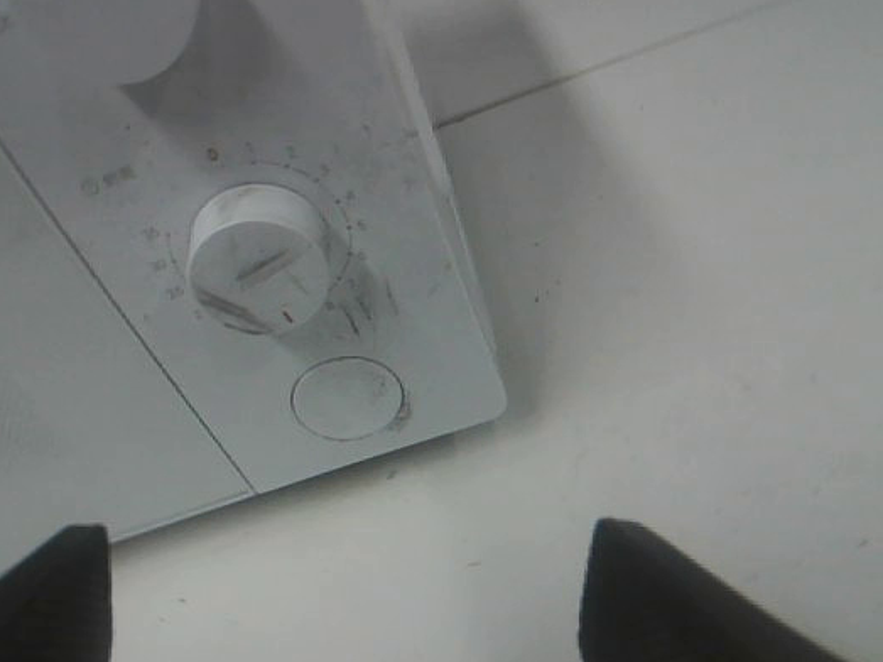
the round button at 348,397_width (cm)	3.5
the round button at 348,397 depth (from camera) (cm)	26.4
the round button at 348,397 to the microwave at 140,279 straight line (cm)	7.4
